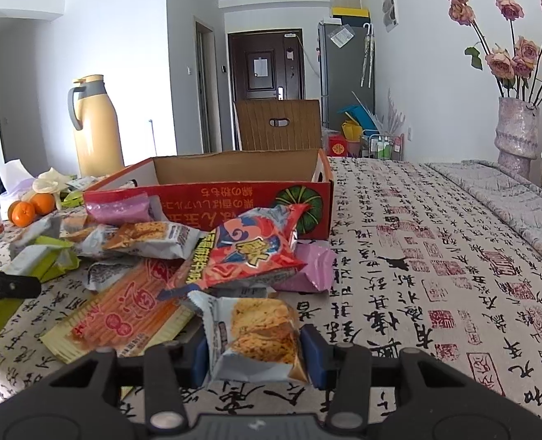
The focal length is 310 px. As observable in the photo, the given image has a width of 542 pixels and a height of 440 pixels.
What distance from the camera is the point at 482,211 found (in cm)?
45.7

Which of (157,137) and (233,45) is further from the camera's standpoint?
(233,45)

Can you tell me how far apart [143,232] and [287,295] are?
14.7cm

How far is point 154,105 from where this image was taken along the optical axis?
2.79 m

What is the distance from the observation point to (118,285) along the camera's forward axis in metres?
0.23

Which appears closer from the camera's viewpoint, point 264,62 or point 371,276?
point 371,276

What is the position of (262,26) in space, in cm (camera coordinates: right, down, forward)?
(-9.6, -317.8, 428.6)

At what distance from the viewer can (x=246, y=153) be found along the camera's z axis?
0.56 m

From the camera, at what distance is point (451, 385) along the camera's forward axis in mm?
64

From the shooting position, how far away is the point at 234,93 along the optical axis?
481.3cm

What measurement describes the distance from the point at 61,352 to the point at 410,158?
7.093 ft

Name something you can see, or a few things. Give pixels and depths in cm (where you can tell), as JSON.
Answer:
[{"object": "silver cracker packet", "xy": [261, 338], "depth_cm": 11.9}, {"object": "red-orange chip bag", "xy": [252, 252]}, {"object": "orange stick pack", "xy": [125, 315], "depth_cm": 21.7}, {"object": "patterned cloth", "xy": [442, 258], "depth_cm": 31.3}]

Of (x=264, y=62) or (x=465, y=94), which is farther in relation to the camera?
(x=264, y=62)

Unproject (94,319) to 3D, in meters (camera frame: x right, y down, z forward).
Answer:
(-0.140, 0.076, 0.205)

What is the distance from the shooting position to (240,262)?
0.21 m

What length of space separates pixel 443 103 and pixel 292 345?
1666 mm

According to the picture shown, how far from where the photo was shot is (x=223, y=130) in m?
4.48

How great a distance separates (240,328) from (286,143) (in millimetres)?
1332
